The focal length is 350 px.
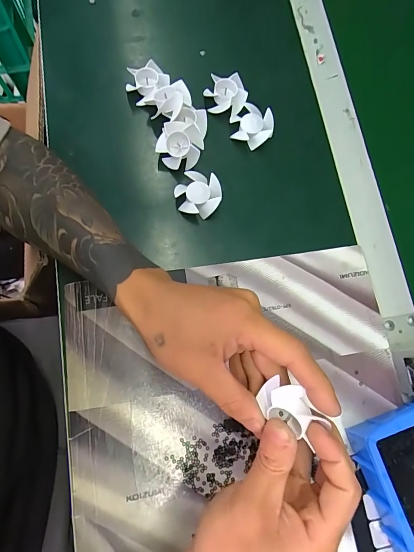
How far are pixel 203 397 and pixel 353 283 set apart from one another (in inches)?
7.19

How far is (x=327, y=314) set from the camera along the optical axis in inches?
13.31

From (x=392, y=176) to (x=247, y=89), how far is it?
1.225ft

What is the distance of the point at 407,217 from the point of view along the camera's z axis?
2.185 feet

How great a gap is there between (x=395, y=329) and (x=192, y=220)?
0.738 feet

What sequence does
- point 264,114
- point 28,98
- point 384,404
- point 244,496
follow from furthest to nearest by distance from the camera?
point 28,98, point 264,114, point 384,404, point 244,496

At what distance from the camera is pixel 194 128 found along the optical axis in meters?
0.341

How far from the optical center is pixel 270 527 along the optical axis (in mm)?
198

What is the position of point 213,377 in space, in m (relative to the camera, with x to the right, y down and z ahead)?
(0.004, 0.064, 0.219)

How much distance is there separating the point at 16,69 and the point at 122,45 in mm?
204

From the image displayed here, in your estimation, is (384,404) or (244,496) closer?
(244,496)

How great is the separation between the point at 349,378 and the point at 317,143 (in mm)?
250

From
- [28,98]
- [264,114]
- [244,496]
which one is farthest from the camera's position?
[28,98]

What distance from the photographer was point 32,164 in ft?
0.912

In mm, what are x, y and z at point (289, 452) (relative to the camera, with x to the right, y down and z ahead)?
(49, 104, 207)

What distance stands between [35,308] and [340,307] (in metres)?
0.401

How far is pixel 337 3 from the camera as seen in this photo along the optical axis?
25.88 inches

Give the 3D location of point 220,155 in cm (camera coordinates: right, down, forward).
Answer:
(1.5, -12.8, 37.1)

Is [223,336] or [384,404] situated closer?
[223,336]

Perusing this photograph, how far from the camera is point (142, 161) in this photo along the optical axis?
14.41 inches

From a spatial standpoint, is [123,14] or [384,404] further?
[123,14]

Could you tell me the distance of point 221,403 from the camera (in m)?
0.221

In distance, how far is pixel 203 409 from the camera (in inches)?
12.09
